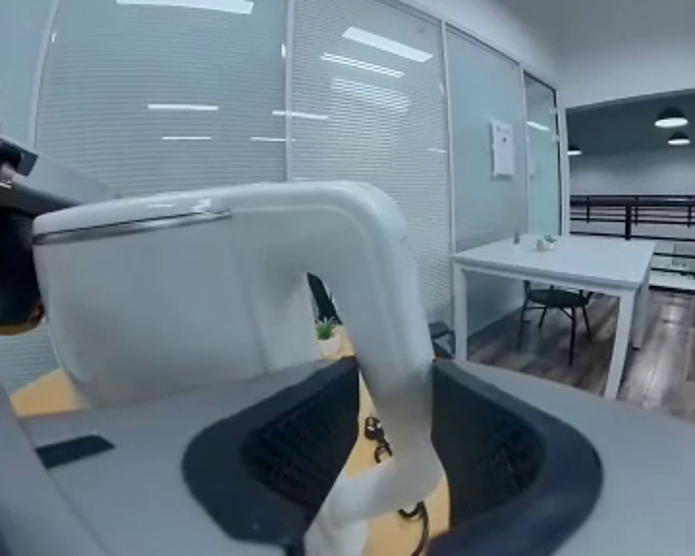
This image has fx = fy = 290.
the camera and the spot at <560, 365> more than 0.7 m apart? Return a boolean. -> true
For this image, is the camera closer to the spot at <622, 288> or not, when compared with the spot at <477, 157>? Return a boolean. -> true
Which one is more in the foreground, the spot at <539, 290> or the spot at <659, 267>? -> spot at <539, 290>
